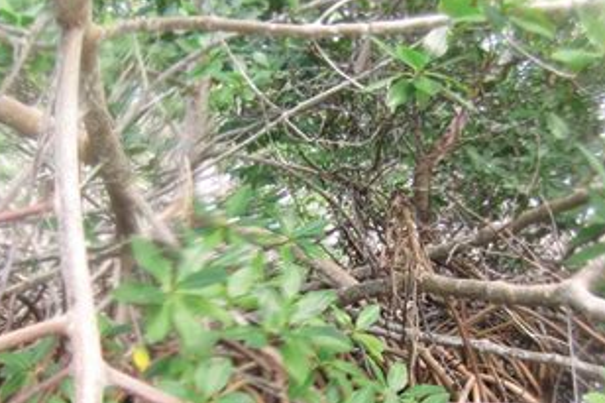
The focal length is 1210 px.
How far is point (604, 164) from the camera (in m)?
3.419
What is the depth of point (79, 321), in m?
2.284
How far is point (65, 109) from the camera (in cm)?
232.7
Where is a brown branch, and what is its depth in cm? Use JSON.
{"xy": [83, 348], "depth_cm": 226.9}
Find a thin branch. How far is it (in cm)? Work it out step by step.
Pixel: (275, 26)
Edge pixels: (99, 30), (448, 22)
Span in pixels = √((448 - 99)² + (30 - 22)²) = 349 px
True span ≈ 79.0 cm
Depth = focal length × true span / span in pixels = 1210 × 79.0 / 349 = 273.9 cm
